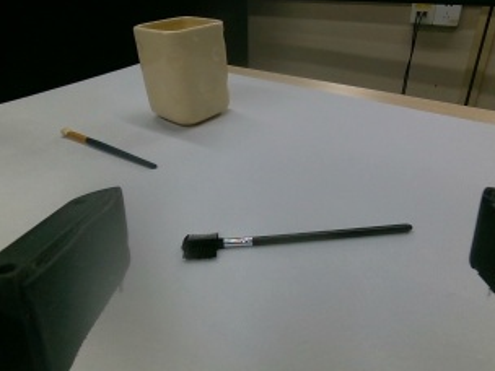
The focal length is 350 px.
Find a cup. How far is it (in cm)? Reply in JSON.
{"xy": [183, 69], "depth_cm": 38.4}
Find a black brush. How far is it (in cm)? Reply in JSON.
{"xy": [297, 240], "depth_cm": 24.8}
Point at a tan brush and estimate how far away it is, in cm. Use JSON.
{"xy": [108, 148], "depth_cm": 37.8}
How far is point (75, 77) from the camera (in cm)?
87.7
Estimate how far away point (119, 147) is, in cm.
38.8
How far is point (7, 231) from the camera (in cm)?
27.2
